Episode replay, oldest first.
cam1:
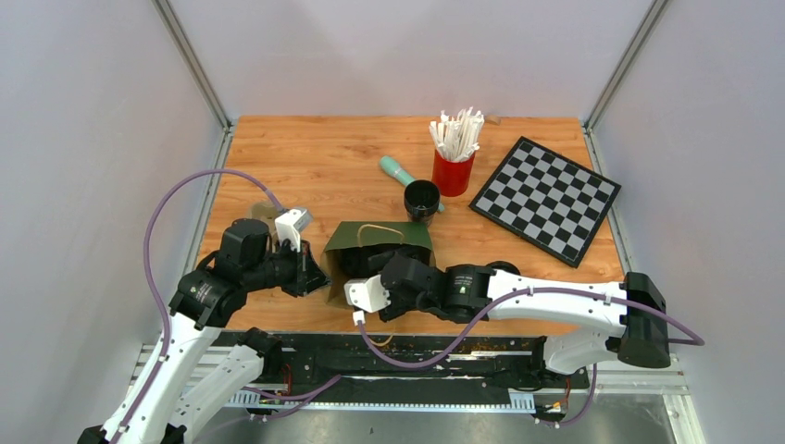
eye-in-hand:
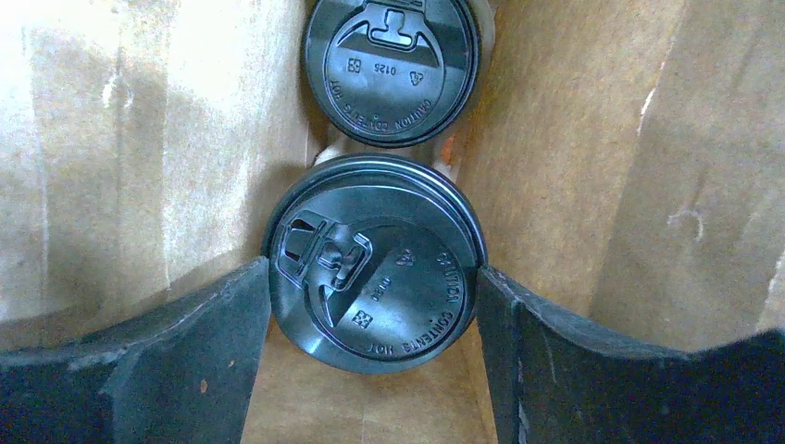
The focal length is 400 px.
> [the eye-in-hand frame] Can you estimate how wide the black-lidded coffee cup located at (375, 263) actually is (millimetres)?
About 75 mm.
